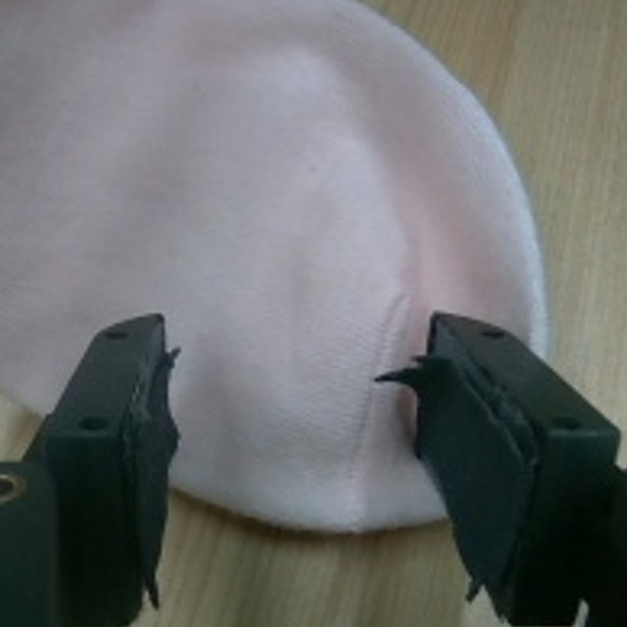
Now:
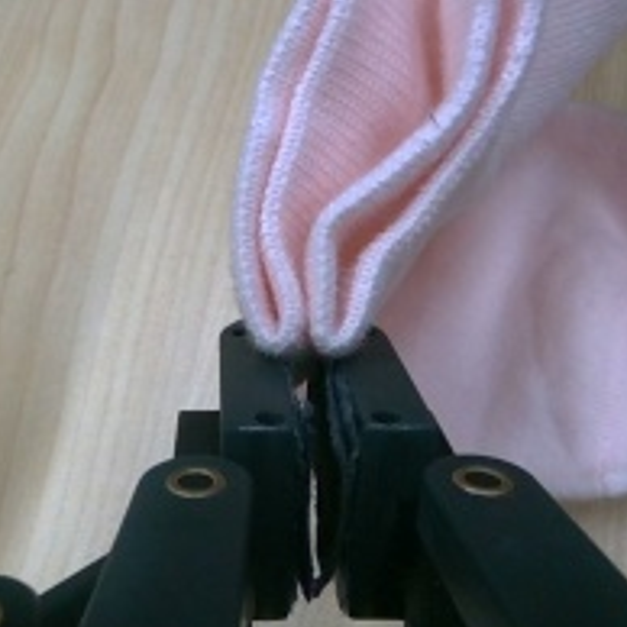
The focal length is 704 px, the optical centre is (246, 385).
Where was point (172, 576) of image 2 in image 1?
on the gripper
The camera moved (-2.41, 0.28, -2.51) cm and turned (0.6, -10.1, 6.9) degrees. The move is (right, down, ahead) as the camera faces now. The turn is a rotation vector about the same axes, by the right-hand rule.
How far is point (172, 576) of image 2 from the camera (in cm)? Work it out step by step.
Match in image 1: it moves with the camera, so can't triangulate
Depth by eye: about 6.1 cm
